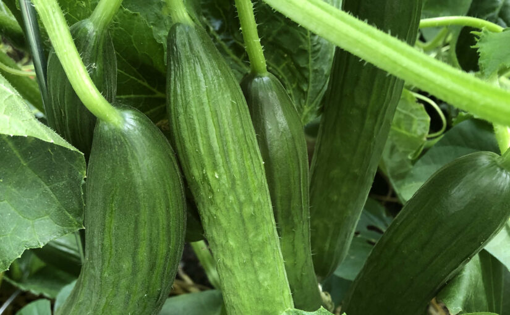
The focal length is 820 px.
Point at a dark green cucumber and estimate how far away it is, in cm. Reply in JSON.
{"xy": [285, 180], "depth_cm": 47.9}
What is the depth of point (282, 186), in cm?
48.0
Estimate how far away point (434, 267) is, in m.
0.504
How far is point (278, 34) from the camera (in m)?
0.533
